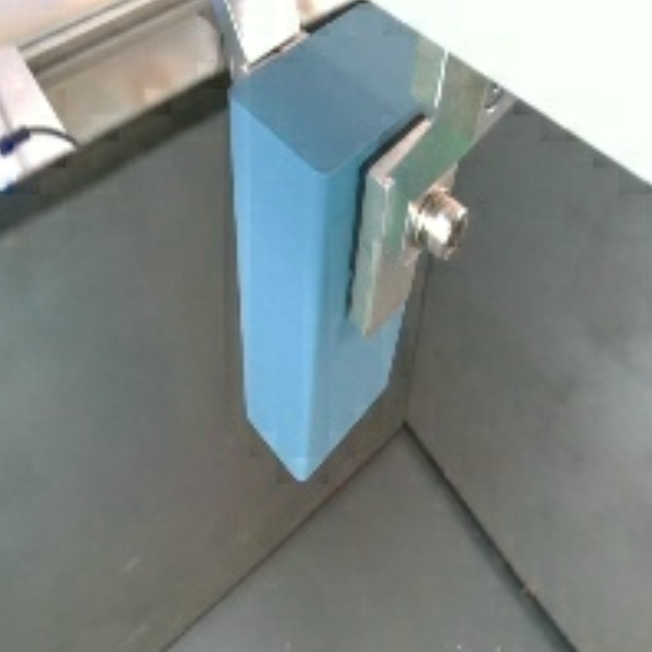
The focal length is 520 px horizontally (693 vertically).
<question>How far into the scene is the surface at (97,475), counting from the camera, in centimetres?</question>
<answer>28.5 centimetres</answer>
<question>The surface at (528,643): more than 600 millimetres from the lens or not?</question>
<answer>No</answer>
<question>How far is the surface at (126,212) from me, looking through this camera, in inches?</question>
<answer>11.2 inches</answer>
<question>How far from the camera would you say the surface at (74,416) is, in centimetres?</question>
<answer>27.7 centimetres</answer>
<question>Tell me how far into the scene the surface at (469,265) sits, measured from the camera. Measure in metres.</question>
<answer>0.382 metres</answer>
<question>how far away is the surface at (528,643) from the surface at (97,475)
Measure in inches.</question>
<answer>11.2 inches</answer>
